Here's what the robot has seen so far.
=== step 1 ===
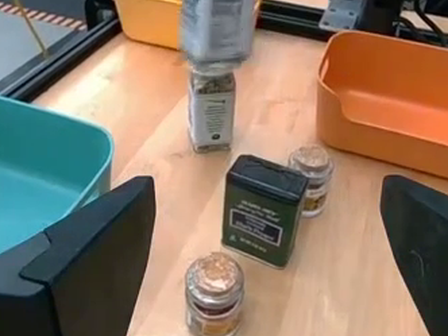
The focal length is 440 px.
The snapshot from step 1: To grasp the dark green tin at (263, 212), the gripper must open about 0.06 meters.
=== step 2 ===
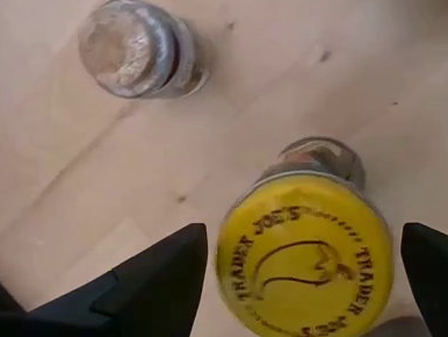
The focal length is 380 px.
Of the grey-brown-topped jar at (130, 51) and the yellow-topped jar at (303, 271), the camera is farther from the grey-brown-topped jar.
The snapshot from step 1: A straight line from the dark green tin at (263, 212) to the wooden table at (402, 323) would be 0.13 meters long.
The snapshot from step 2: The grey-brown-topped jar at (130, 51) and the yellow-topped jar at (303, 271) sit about 0.11 meters from each other.
